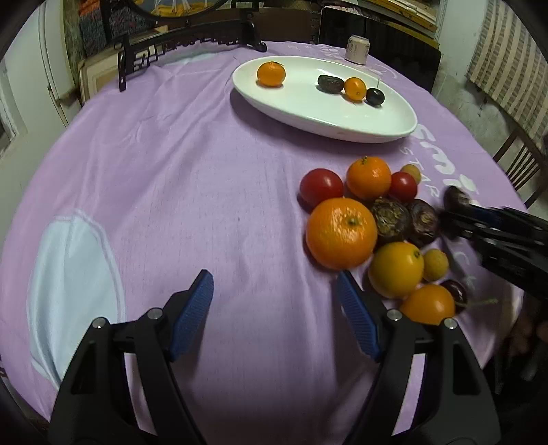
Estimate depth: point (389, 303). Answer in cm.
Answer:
11.5 centimetres.
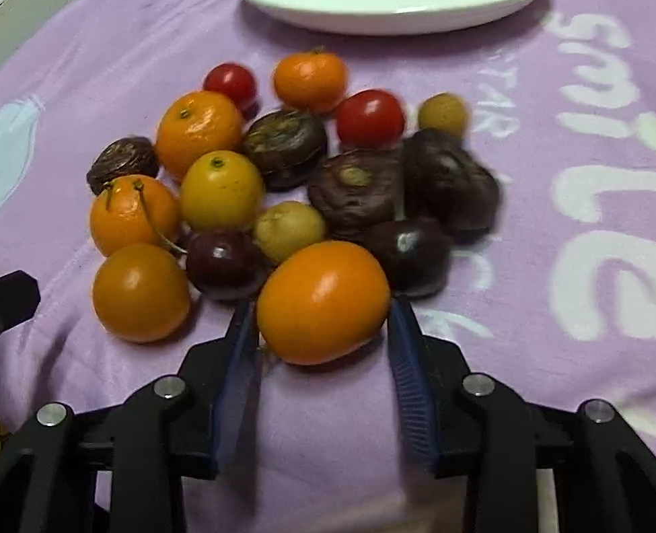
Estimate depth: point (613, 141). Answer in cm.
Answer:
16.2 centimetres.
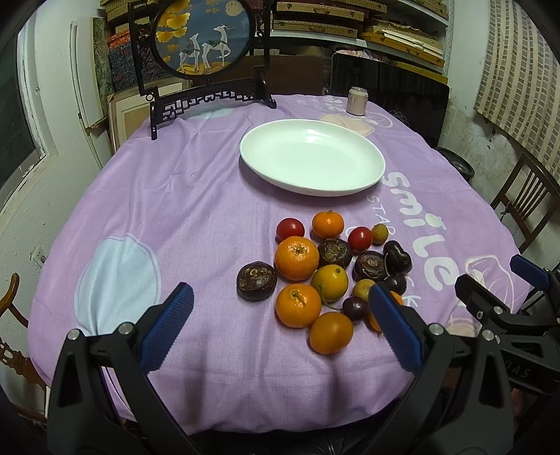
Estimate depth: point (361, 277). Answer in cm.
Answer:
21.0 centimetres.
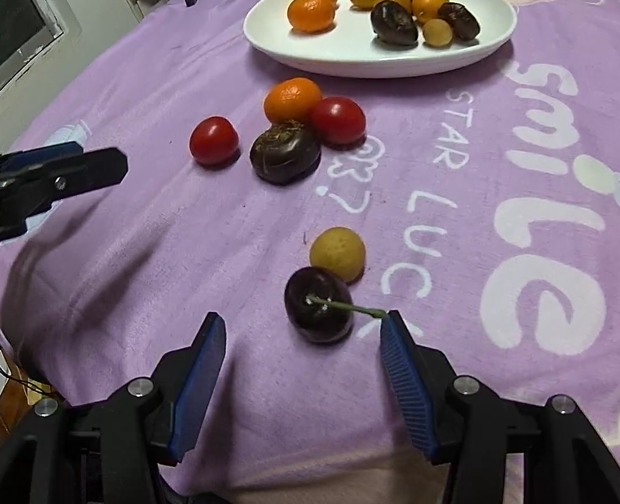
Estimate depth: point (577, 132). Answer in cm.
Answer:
17.2 centimetres.
